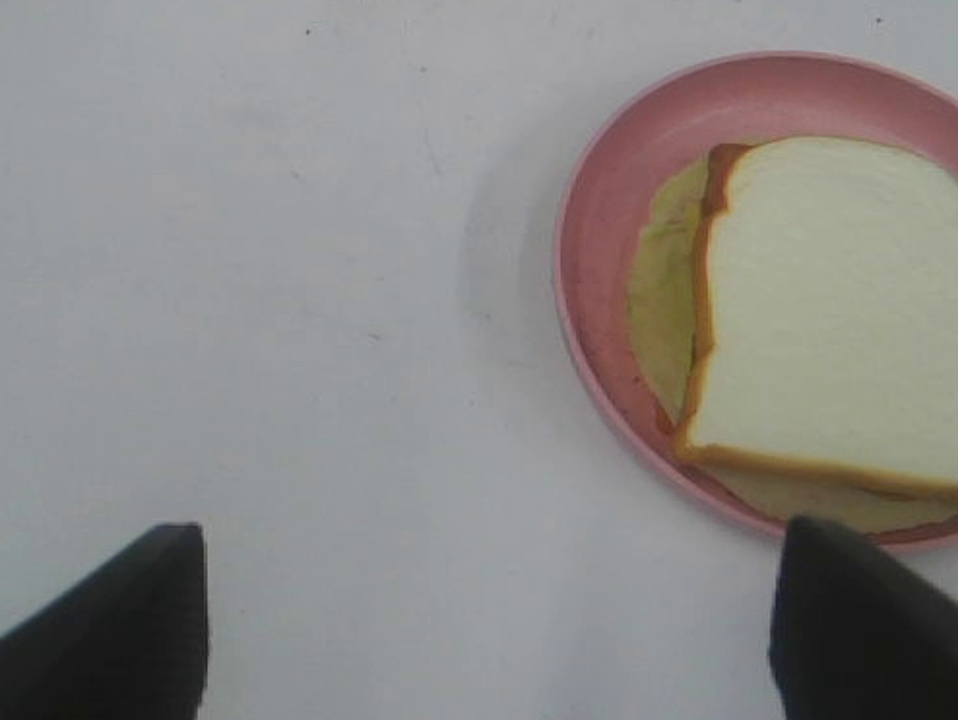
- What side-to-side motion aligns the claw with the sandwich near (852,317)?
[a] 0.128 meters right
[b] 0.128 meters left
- a
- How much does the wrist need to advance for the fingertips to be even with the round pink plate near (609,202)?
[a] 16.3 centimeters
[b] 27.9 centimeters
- b
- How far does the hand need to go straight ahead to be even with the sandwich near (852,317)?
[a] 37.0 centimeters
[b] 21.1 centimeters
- b
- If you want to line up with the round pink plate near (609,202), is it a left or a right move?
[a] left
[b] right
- b
